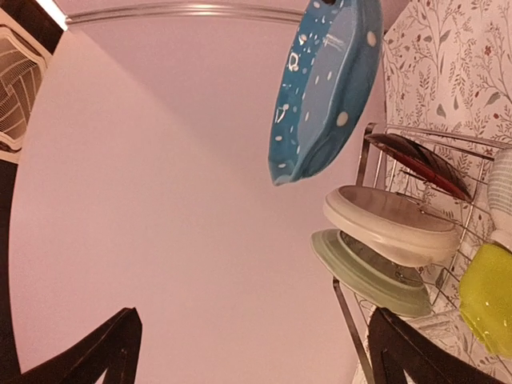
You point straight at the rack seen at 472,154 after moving 28.9 cm to the right and 0.8 cm up.
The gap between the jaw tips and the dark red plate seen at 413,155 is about 23.0 cm.
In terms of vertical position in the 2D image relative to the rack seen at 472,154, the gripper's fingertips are further down.
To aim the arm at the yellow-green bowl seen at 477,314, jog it 17.0 cm to the right and 6.1 cm down.
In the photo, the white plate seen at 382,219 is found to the right of the gripper.
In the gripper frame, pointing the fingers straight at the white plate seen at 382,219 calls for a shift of 12.5 cm to the right and 4.6 cm down.
